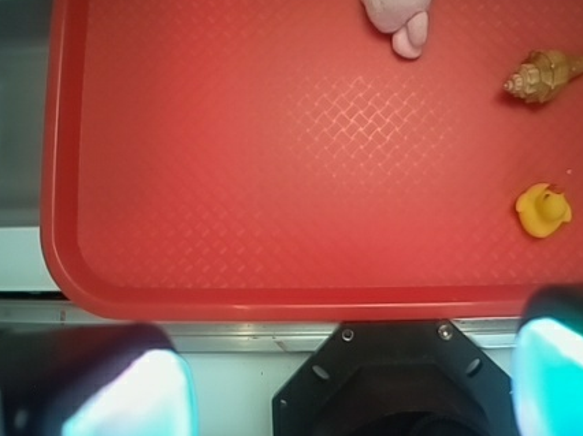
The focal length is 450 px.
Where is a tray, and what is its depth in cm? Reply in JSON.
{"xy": [282, 200], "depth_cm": 29.9}
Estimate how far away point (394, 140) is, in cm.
30.3
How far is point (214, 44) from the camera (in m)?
0.307
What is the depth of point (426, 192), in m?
0.301
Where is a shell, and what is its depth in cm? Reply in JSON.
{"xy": [545, 75], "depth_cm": 29.4}
